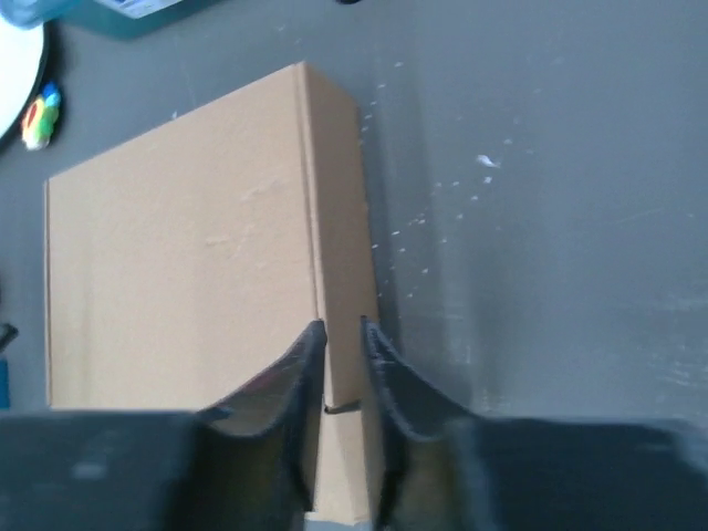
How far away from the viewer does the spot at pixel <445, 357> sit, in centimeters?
24.3
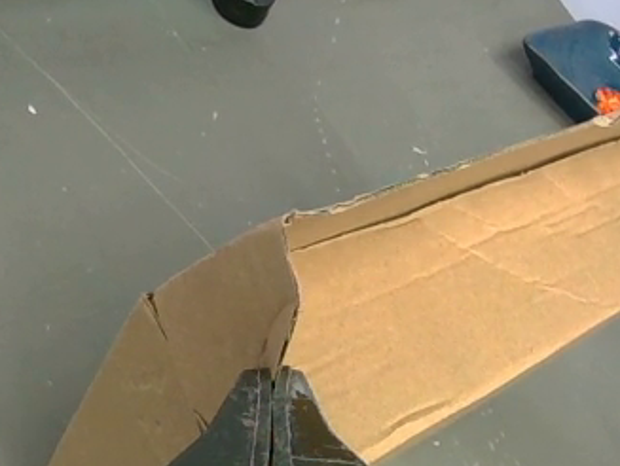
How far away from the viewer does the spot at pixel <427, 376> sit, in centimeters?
20.2
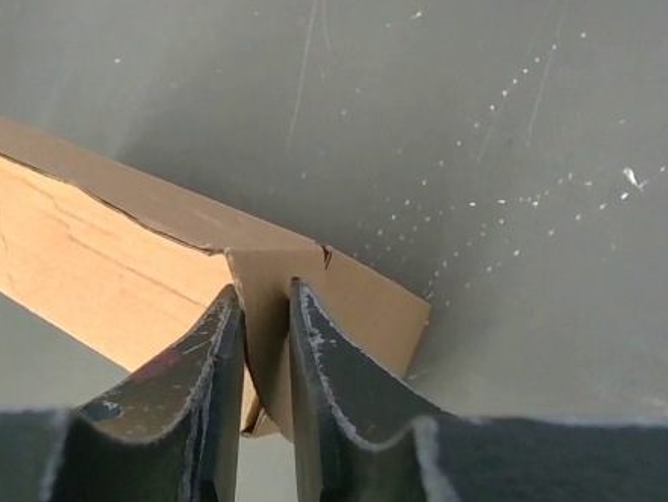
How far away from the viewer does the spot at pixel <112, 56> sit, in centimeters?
45.2
